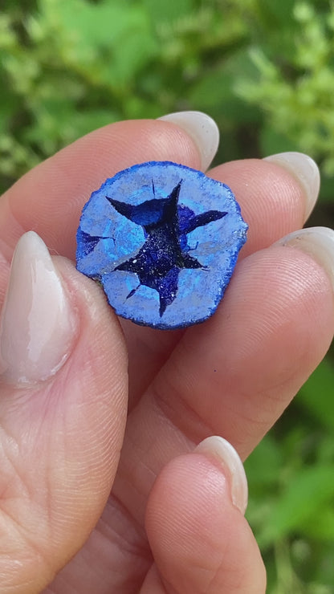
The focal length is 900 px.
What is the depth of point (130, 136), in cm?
13.6
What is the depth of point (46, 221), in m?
0.137
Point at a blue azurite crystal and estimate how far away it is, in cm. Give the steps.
Position in the image: (161, 243)
Opposite edges: (120, 172), (205, 319)
Span in pixels = √((205 − 120)² + (319 − 172)²) = 170 px
Real span ≈ 2.3 cm
Depth = focal length × real span ÷ span in pixels = 900 × 2.3 ÷ 170 = 12.2 cm
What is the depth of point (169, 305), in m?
0.118
